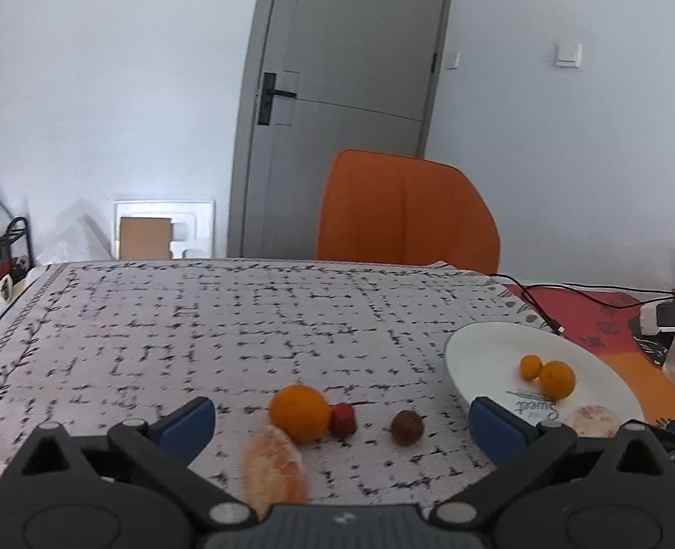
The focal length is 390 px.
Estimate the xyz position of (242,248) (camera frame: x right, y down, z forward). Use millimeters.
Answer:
(-442, -126, 1765)

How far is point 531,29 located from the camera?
104.7cm

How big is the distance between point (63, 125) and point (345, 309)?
1.662 m

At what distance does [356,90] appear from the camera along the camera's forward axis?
63.80 inches

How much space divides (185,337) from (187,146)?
4.690ft

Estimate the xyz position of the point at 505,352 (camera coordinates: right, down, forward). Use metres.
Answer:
(0.174, 0.079, 0.368)

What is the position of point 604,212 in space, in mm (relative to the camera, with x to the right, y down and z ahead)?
(724, -186, 863)

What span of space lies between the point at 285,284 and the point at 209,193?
131.6 cm

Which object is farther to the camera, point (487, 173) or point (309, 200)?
point (309, 200)

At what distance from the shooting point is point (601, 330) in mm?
520

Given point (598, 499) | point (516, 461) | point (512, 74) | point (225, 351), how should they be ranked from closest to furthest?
point (598, 499) → point (516, 461) → point (225, 351) → point (512, 74)

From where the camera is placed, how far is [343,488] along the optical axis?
0.217 m

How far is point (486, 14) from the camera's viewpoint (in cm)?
127.2

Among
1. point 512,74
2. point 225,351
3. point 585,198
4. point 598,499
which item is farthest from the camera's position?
point 512,74

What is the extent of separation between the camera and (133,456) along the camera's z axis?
7.0 centimetres

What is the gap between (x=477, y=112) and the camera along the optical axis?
4.597 ft

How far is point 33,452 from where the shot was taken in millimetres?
62

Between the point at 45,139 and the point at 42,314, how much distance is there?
5.053 feet

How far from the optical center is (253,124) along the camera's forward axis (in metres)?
1.561

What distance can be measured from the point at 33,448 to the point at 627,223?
110.7cm

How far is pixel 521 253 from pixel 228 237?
123.9 centimetres

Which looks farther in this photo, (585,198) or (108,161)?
(108,161)
